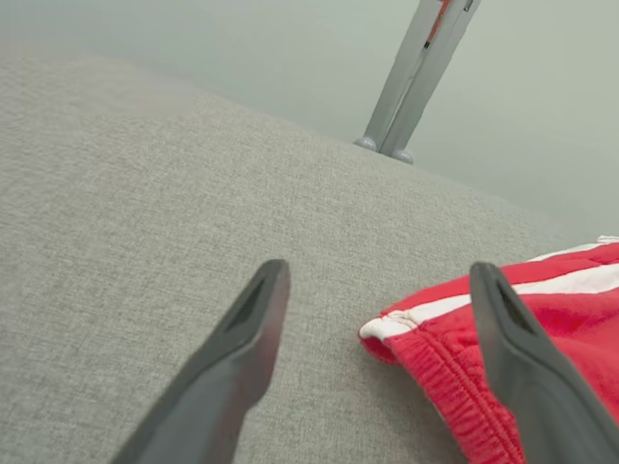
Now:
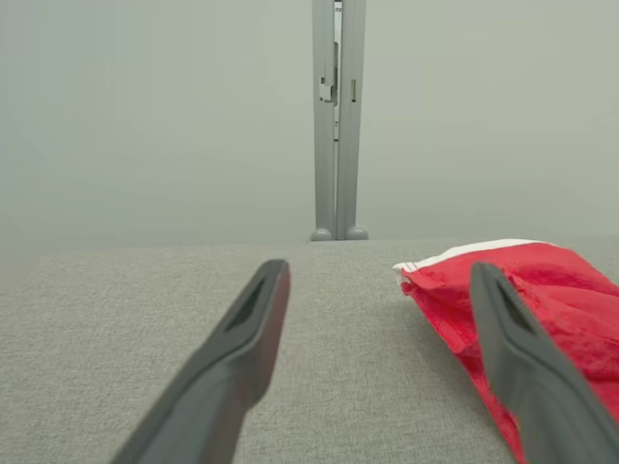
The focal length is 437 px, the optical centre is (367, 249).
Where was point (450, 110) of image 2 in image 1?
[560, 64]
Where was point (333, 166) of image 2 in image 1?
[411, 74]
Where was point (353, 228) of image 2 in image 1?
[401, 151]
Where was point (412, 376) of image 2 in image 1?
hidden
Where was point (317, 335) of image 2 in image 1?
[408, 280]
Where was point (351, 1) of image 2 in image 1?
out of view
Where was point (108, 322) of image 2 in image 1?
[160, 173]
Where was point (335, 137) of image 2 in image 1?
[429, 43]
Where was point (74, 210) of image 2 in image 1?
[105, 9]
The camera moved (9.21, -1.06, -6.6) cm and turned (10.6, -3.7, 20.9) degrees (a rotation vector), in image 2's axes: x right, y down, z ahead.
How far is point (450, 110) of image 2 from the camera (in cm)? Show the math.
Match in image 1: (560, 64)
Lens distortion: small
With the camera's turn undone = (560, 64) rotated by (-10.6, 3.7, -20.9) degrees = (517, 91)
Disparity in x = 517 - 450 = 67 px
Pixels from centre = 517 - 367 = 150 px
Depth = (focal length * move right - pixels from centre * move ahead) / disparity = (437 * 9.21 - 150 * (-6.6)) / 67 = (4024.77 - (-990)) / 67 = 5014.77 / 67 = 74.8 cm
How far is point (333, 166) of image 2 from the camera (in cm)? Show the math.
Match in image 1: (411, 74)
Lens distortion: small
With the camera's turn undone = (411, 74) rotated by (-10.6, 3.7, -20.9) degrees = (388, 151)
Disparity in x = 388 - 333 = 55 px
Pixels from centre = 388 - 367 = 21 px
Depth = (focal length * move right - pixels from centre * move ahead) / disparity = (437 * 9.21 - 21 * (-6.6)) / 55 = (4024.77 - (-138.6)) / 55 = 4163.37 / 55 = 75.7 cm
